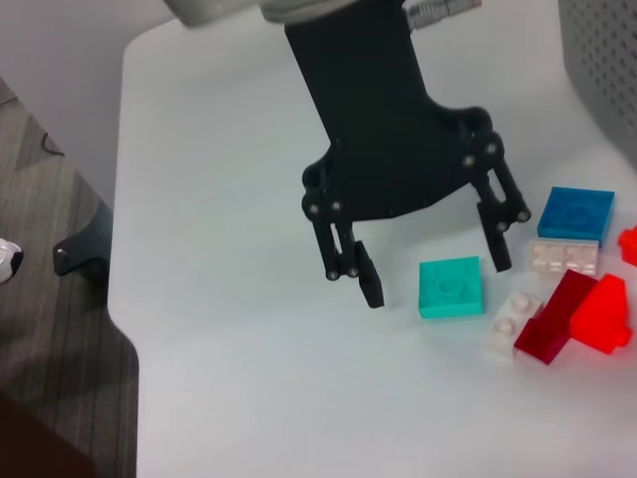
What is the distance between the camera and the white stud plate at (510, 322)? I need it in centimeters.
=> 31.4
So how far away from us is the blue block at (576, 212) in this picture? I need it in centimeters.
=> 33.7
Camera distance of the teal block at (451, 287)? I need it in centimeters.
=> 33.5
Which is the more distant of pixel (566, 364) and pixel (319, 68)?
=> pixel (566, 364)
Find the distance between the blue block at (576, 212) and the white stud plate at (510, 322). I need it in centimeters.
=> 7.2
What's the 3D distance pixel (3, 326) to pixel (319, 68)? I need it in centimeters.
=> 153.8
